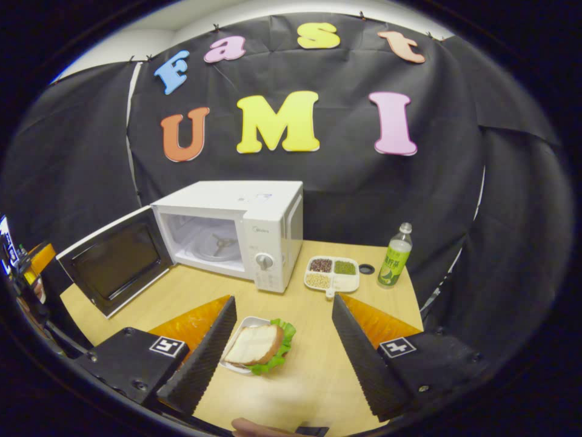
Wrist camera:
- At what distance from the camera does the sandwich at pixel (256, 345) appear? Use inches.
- It's roughly 8.9 in from the lens.
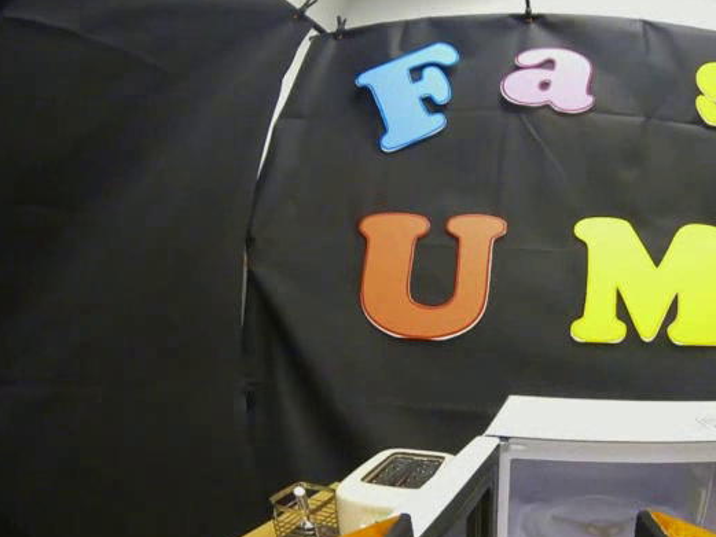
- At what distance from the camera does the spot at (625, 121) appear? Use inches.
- It's roughly 30.5 in from the lens.
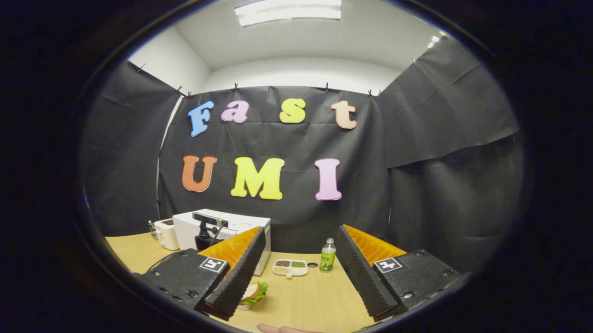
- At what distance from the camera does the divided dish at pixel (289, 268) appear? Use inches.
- It's roughly 21.5 in from the lens.
